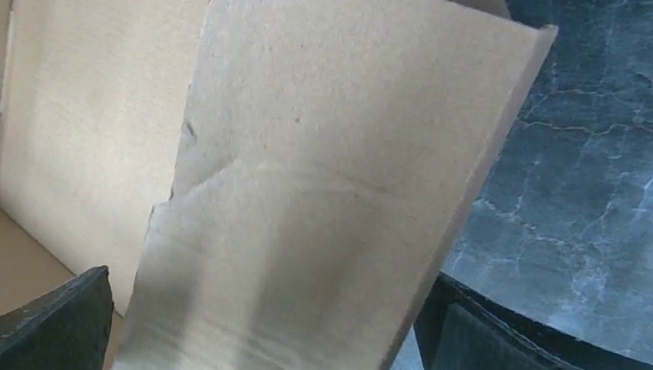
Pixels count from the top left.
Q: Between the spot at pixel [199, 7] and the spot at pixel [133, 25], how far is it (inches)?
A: 1.6 in
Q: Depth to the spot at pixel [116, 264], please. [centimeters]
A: 25.8 cm
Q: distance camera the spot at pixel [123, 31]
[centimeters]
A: 23.8 cm
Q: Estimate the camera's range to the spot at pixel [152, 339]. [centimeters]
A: 12.4 cm
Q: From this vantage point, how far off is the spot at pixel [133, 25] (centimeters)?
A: 23.5 cm
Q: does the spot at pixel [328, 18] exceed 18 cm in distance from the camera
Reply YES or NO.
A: NO
